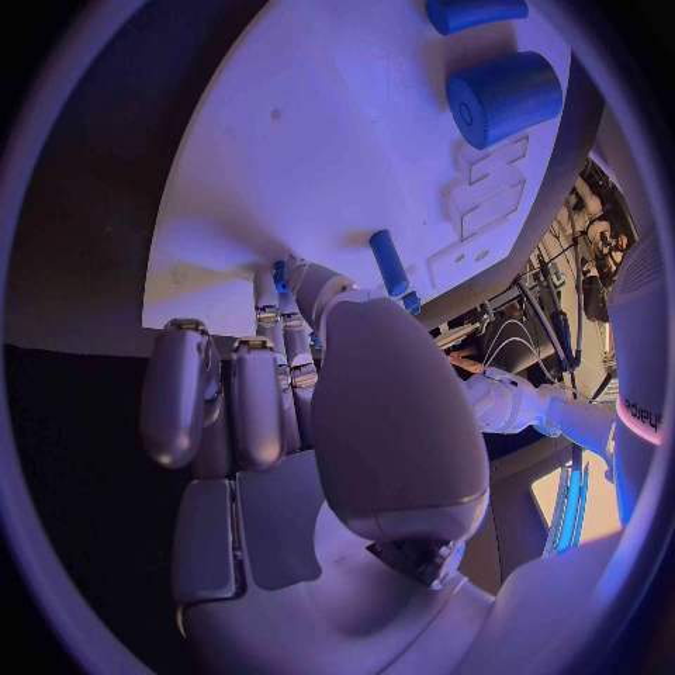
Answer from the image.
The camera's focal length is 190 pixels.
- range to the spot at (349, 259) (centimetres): 16.2
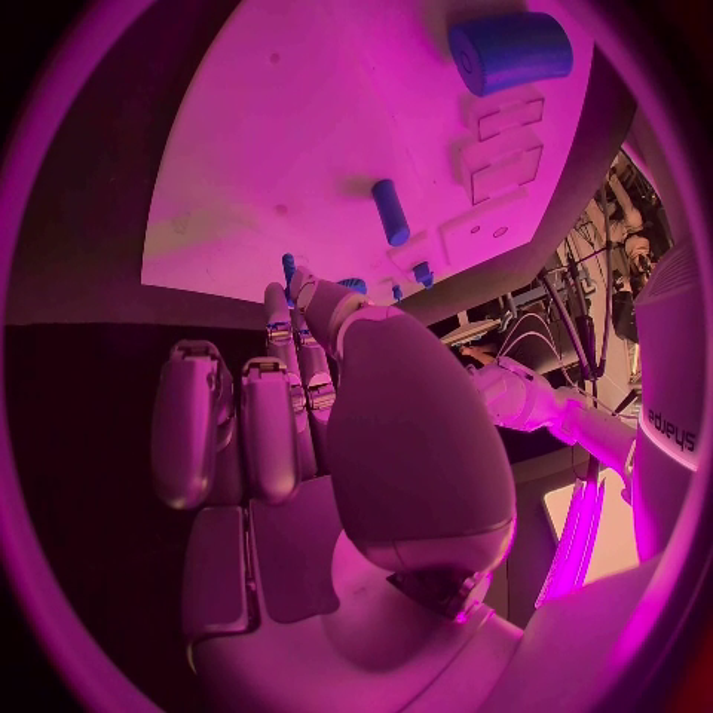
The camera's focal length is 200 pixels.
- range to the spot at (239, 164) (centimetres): 9.0
